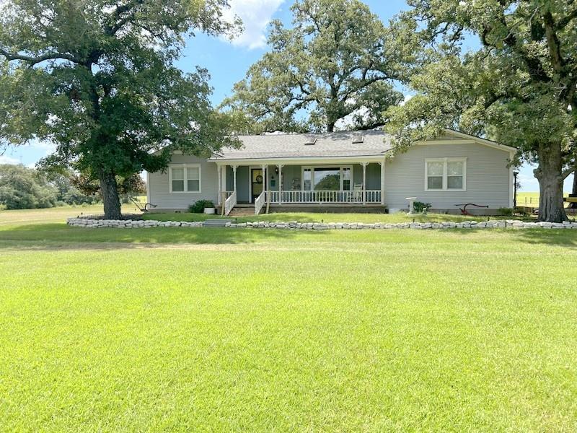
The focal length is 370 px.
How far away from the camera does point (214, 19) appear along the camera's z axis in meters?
16.6

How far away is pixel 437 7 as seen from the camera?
1345 centimetres

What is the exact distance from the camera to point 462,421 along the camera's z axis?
8.10ft

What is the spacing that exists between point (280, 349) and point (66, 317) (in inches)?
98.9

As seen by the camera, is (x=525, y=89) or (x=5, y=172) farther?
(x=5, y=172)

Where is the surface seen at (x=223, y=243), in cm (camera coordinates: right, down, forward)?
(-179, 75, 1025)

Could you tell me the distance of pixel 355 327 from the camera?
12.7 ft

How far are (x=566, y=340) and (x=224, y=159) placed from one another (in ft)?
56.0

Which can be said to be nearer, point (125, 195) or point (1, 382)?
point (1, 382)

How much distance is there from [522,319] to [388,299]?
147cm

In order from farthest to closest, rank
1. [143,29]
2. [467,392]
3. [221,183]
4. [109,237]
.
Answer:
[221,183] > [143,29] > [109,237] > [467,392]

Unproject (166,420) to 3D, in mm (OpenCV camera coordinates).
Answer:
(-815, 1358, 2463)

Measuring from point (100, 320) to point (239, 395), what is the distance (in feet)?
7.04

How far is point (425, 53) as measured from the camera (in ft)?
50.1

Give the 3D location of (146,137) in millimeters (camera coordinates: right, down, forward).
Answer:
(-6136, -3419, 16000)

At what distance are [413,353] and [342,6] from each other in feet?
104

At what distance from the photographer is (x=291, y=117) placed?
30.6 m

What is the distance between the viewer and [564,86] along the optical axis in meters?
12.3

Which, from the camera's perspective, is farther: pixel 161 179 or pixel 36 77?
pixel 161 179

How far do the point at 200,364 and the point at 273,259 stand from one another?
4.53 m

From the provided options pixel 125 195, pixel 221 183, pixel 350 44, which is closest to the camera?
pixel 221 183

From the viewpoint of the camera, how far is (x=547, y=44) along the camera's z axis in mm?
12609

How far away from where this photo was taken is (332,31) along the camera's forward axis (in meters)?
29.3
